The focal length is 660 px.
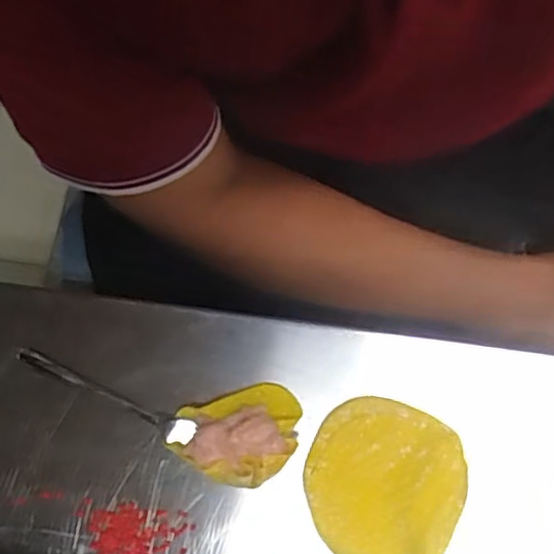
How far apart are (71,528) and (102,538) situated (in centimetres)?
1.7

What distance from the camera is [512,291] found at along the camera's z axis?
1.457 feet

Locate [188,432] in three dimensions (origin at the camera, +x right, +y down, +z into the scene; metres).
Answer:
(-0.045, 0.079, 0.334)

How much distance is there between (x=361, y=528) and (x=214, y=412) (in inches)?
3.62

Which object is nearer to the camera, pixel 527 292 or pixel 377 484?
pixel 377 484

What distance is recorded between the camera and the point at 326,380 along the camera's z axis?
40.4cm

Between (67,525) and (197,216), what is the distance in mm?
185

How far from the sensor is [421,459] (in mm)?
328

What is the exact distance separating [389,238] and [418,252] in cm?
2.2

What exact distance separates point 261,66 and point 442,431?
202 mm

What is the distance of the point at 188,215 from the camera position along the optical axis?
396 millimetres

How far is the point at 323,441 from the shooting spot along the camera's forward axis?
0.333 metres

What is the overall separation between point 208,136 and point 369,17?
0.402 feet

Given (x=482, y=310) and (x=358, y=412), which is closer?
(x=358, y=412)

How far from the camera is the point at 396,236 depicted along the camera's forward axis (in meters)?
0.436

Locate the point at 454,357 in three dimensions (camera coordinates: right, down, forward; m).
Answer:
(0.106, 0.048, 0.393)

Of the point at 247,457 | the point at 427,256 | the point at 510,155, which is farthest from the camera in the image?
the point at 510,155

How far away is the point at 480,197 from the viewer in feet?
1.576

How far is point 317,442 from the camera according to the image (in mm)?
333

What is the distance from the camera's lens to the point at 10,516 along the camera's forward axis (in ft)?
1.085

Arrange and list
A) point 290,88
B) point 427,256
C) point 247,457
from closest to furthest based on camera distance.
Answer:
point 247,457, point 290,88, point 427,256

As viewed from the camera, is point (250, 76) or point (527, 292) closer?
point (250, 76)

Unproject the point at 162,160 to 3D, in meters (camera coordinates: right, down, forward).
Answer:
(-0.061, -0.062, 0.351)
